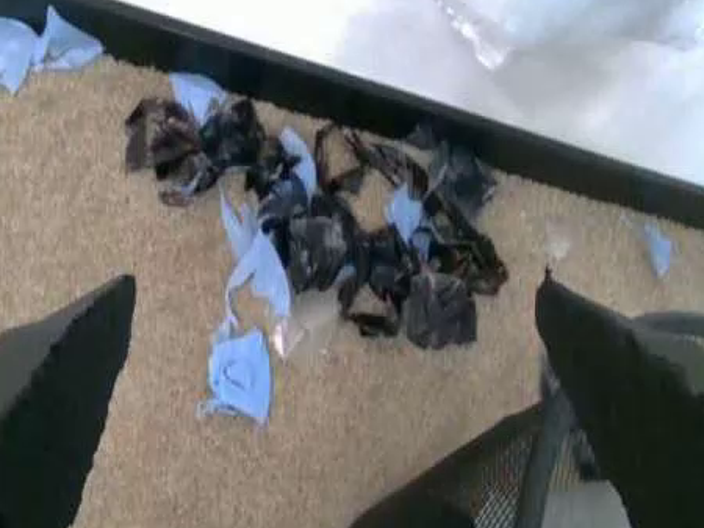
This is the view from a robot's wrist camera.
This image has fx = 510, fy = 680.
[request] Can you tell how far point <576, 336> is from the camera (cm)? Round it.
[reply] 11 centimeters
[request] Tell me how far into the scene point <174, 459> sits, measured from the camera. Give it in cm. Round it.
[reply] 38 centimeters
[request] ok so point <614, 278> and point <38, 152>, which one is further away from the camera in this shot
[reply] point <614, 278>
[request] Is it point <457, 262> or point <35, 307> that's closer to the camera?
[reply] point <35, 307>
